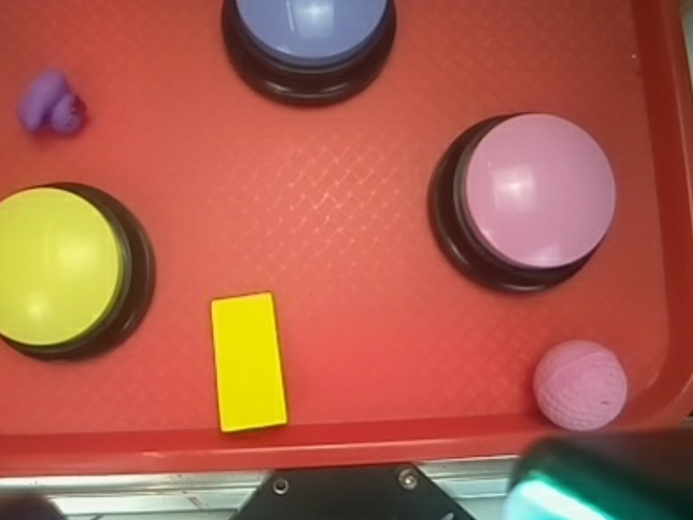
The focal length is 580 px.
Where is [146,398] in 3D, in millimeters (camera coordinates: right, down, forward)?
(-95, 65, 263)

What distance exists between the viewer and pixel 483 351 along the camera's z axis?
282 mm

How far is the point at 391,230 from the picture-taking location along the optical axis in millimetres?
286

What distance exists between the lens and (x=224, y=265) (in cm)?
27.6

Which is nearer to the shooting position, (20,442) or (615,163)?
(20,442)

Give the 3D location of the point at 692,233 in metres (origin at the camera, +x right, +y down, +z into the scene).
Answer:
(0.169, -0.013, 0.288)

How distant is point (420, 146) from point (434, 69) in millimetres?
41

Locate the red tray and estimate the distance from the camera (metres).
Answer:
[298, 121], 0.290 metres

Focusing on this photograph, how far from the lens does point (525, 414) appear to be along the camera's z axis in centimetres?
27.9

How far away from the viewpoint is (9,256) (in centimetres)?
23.5

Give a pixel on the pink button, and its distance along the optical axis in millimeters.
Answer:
[532, 195], 260 millimeters

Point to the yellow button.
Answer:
(49, 267)

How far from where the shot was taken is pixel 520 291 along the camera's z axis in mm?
286

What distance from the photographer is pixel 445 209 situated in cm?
27.3

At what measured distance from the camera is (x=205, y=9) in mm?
294

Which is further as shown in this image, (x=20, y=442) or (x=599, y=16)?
(x=599, y=16)

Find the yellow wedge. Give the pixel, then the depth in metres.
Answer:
[247,359], 0.256 metres

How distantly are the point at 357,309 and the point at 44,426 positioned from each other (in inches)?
6.31

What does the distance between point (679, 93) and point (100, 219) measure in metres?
0.285

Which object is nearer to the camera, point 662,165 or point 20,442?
point 20,442

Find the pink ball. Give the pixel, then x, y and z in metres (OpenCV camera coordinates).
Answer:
(578, 386), at (0.101, 0.054, 0.251)

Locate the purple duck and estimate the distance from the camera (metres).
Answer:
(49,104), 0.258 metres

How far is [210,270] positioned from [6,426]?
0.124 m
